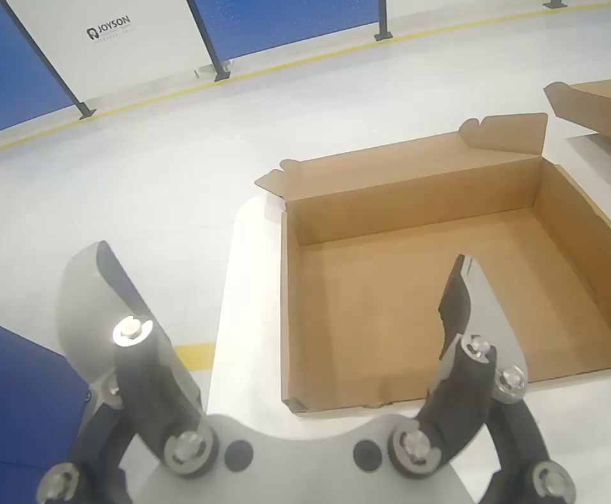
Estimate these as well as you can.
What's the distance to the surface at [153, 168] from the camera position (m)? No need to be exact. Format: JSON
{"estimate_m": 2.18}
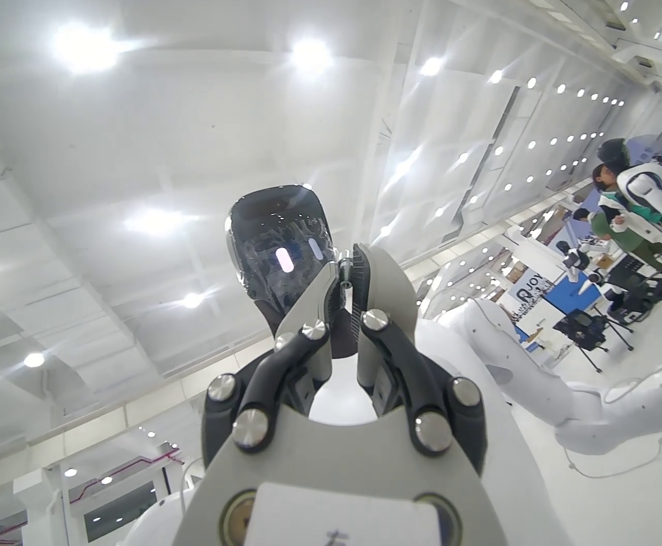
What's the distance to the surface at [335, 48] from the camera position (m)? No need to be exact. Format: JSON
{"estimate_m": 2.71}
